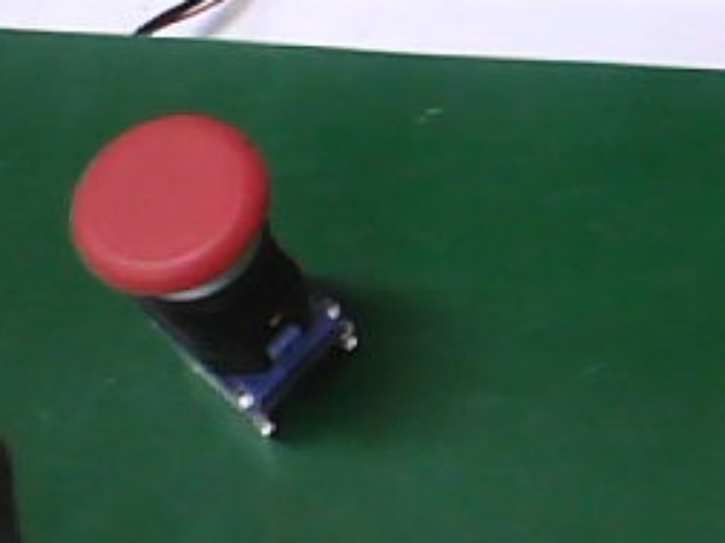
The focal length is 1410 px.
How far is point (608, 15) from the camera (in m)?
0.45
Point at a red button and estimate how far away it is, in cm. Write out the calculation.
Location: (168, 211)
Edge pixels: (73, 205), (266, 205)
Apparent size = 266 - 73 = 193 px
Real size ≈ 3.5 cm
Depth = focal length · real size / apparent size = 1410 · 3.5 / 193 = 25.6 cm
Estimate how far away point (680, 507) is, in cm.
29.5
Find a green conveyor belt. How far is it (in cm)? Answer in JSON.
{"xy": [674, 305], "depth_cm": 31.9}
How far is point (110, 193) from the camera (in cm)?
25.3
